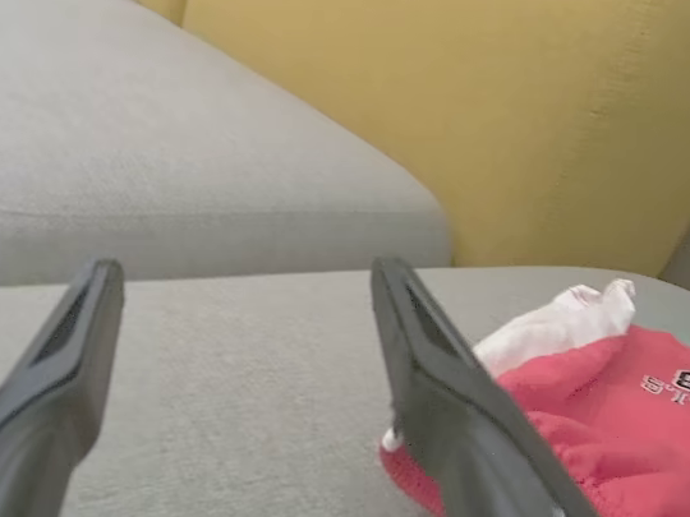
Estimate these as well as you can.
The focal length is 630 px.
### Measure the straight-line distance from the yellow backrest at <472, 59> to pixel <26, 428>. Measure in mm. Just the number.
774

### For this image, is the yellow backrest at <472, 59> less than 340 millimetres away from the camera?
Nope

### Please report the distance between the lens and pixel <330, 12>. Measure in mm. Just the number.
990

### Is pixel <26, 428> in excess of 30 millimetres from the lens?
Yep

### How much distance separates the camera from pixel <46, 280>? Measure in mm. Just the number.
427

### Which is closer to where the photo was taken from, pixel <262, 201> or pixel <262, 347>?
pixel <262, 347>

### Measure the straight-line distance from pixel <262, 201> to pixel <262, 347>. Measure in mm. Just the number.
282

